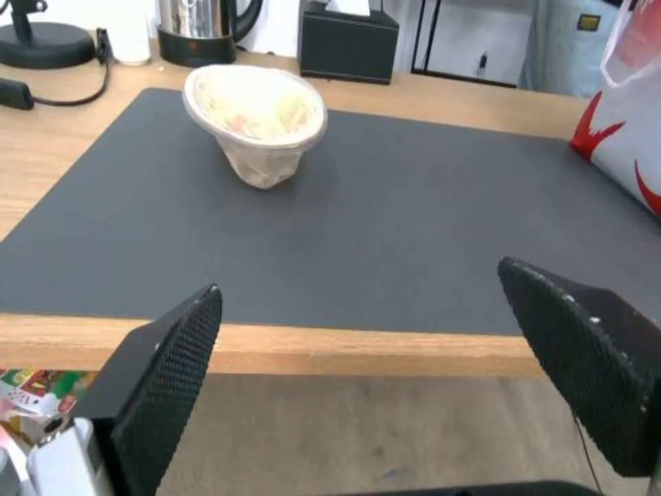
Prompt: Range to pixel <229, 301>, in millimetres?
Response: Depth: 264 mm.

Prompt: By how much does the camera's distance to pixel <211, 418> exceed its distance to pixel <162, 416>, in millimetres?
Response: Pixel <211, 418> sits 893 mm further back.

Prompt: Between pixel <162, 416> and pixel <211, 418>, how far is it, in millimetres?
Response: I'd say 1002 mm.

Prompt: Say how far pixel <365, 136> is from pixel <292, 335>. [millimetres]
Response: Estimated: 334 mm.

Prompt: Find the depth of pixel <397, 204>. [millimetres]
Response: Pixel <397, 204> sits about 397 mm away.

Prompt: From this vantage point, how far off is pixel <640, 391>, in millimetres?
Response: About 67 mm.

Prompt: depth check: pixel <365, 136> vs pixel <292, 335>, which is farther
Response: Pixel <365, 136>.

